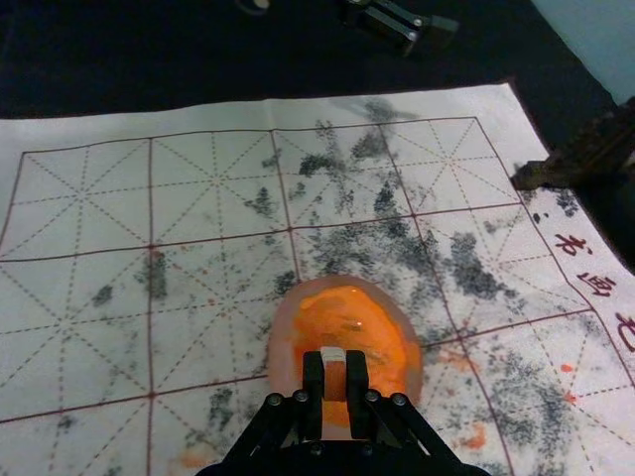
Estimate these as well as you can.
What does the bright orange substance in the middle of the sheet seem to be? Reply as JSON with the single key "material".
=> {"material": "paint"}
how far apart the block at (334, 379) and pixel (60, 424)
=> ~6.7 inches.
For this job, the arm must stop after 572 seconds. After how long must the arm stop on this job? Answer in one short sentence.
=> The arm must stop after 572 seconds.
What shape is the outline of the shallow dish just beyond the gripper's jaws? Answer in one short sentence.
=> The dish has a rounded, oval outline.
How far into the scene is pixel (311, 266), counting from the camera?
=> ~10.9 inches.
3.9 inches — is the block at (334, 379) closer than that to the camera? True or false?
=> False.
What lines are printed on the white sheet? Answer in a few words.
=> Reddish grid with dashed guide lines
